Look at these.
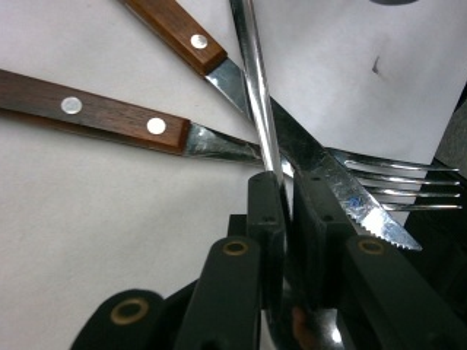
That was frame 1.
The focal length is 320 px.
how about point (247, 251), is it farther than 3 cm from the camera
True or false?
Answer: True
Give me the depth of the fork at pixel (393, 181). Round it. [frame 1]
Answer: 13 cm
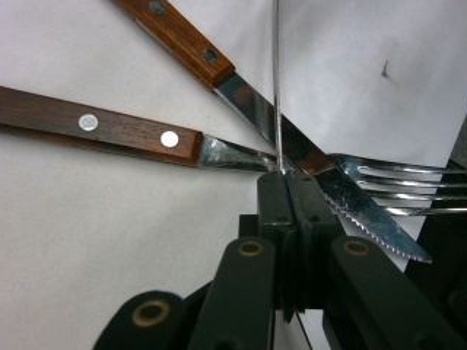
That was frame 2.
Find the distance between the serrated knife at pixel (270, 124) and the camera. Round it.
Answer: 12 cm
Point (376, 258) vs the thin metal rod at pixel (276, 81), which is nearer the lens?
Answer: Point (376, 258)
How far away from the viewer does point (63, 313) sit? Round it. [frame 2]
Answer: 10 cm
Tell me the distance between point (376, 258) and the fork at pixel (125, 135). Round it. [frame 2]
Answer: 9 cm
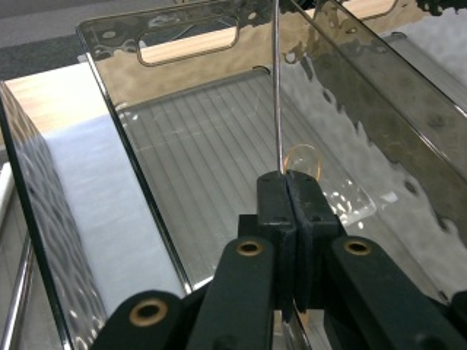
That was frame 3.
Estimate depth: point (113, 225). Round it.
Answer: 21 cm
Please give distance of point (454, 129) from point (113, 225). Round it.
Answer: 23 cm
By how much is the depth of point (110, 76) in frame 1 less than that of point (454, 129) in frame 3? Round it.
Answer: 7 cm
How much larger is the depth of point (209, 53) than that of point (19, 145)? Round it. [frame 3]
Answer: 11 cm
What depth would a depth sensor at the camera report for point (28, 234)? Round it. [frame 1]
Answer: 10 cm
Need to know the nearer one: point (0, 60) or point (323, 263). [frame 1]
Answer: Point (323, 263)
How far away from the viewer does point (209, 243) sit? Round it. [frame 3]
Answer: 21 cm
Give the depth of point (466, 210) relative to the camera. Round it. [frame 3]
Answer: 16 cm
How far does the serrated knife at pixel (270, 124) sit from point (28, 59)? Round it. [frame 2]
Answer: 9 cm
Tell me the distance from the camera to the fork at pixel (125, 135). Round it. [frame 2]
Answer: 11 cm
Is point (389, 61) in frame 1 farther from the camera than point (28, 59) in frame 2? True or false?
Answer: True
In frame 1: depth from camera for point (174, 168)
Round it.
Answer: 12 cm
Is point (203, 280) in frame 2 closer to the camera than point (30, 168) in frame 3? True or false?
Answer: True
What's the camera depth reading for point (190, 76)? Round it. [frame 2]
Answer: 13 cm
